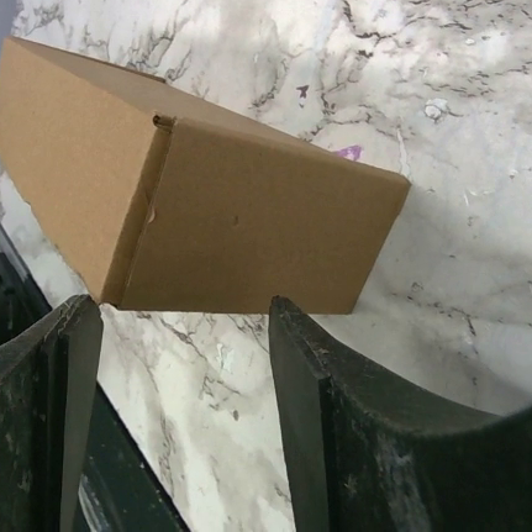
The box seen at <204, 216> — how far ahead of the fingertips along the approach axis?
0.5 in forward.

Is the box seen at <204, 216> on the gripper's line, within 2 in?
Yes

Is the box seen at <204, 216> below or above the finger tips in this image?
Above.

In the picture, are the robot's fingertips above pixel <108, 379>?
Yes.

